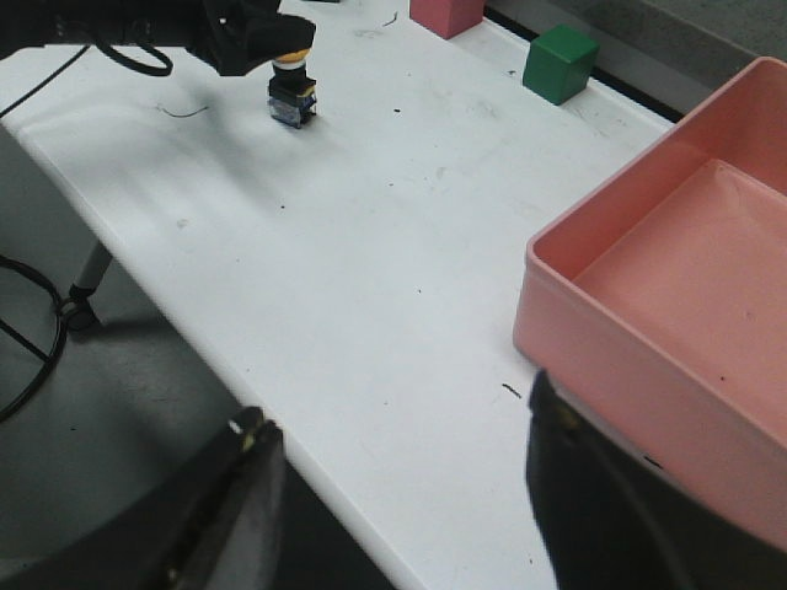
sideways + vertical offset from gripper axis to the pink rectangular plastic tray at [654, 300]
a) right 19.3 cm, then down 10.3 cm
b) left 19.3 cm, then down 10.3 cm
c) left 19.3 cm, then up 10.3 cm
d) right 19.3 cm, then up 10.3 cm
a
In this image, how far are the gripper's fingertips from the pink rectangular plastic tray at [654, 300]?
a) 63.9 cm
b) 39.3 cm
b
